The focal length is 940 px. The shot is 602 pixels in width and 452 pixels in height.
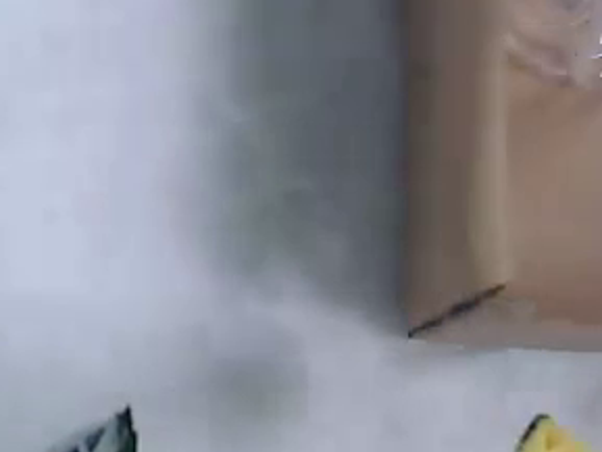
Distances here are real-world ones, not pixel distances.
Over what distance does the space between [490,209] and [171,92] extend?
0.076 m

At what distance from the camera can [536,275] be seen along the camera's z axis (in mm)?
174

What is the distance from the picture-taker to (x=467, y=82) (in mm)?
128

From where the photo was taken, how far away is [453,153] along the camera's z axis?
13.4 cm

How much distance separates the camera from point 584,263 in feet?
0.574

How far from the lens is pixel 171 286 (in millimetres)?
168

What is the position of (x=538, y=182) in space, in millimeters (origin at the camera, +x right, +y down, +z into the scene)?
(43, -8, 178)

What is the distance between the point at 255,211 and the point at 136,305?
2.7cm

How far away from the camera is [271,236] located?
0.560 feet

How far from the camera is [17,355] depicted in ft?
0.538

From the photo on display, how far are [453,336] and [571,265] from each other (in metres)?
0.031

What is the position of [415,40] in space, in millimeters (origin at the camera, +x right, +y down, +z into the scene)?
(20, -32, 167)

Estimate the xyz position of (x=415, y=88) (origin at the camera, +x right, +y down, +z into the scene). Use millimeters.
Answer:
(20, -24, 166)

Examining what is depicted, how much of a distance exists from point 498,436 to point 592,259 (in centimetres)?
3.7

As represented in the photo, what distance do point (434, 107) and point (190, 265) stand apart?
5.2 cm

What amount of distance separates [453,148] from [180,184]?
5.7 centimetres

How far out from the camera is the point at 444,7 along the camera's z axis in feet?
0.471

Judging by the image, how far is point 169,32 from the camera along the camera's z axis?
17.8cm
